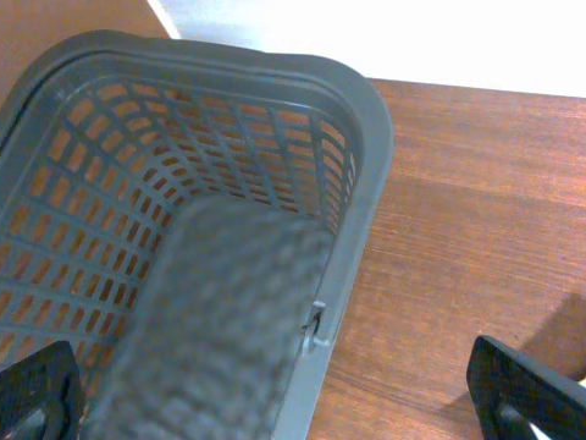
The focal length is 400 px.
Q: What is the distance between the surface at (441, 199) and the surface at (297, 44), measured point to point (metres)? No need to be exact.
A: approx. 0.30 m
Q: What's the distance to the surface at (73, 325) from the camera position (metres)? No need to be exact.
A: approx. 0.43 m
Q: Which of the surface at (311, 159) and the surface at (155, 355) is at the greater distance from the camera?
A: the surface at (155, 355)
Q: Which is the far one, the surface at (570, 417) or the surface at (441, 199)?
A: the surface at (441, 199)
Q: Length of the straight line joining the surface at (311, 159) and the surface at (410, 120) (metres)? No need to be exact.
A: approx. 0.26 m
